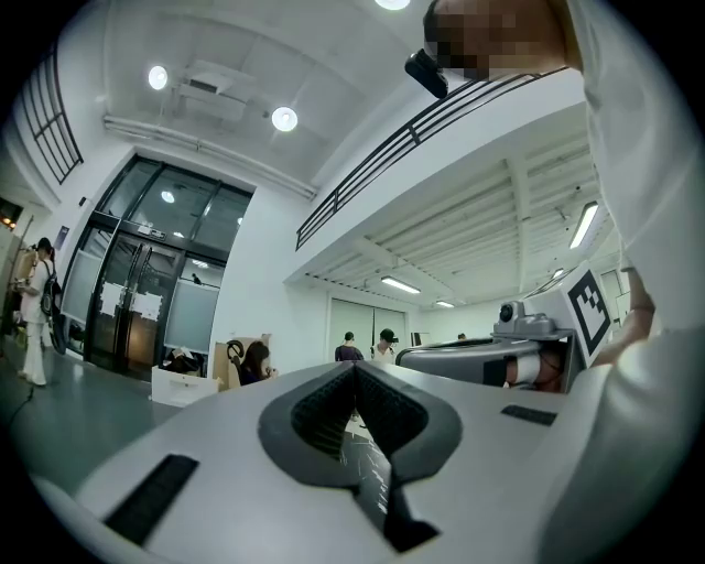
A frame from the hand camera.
Please tell me the depth of point (x=281, y=326) as seen from the camera. Report lengths in m.
3.15
Can you tell me whether point (x=377, y=339) or point (x=441, y=190) is closer to the camera?
point (x=441, y=190)
I need to know: is point (x=285, y=208) nearer the camera than point (x=305, y=358) is? True or false?
false
